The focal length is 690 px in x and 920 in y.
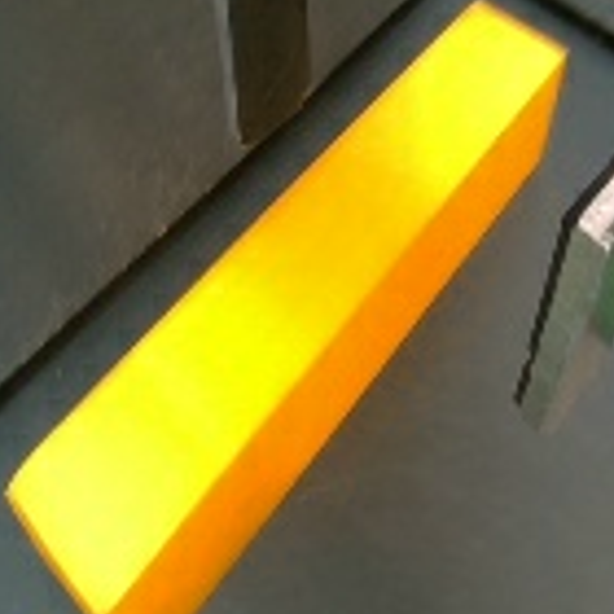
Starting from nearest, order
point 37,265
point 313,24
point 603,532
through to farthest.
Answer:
point 603,532
point 37,265
point 313,24

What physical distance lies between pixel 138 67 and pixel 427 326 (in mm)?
115

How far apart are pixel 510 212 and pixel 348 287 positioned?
0.09 m

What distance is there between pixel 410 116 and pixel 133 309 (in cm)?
10.2

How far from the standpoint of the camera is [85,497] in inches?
6.28

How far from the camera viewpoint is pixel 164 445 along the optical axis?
0.17 meters

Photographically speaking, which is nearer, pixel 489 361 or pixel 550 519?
pixel 550 519

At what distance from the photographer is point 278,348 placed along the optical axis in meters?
0.18

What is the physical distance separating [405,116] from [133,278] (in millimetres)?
100

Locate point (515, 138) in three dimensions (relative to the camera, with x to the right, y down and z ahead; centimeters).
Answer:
(7.0, -4.2, 23.0)

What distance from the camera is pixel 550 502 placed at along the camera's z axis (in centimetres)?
19.6

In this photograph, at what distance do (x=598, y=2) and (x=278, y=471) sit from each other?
8.69 inches

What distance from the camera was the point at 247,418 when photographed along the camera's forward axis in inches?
6.64

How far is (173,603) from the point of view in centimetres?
16.9

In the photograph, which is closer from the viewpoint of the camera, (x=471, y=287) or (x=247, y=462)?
(x=247, y=462)

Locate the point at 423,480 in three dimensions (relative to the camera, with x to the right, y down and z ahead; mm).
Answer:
(35, 39, 200)

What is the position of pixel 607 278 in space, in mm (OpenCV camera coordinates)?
(50, -4, 113)

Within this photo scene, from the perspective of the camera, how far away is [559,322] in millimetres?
123

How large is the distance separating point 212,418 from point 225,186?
0.348 feet

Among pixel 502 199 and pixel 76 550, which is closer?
pixel 76 550

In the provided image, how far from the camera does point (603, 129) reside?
0.27m

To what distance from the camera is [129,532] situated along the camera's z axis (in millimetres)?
155

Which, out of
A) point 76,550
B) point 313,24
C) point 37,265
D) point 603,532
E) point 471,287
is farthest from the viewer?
point 313,24
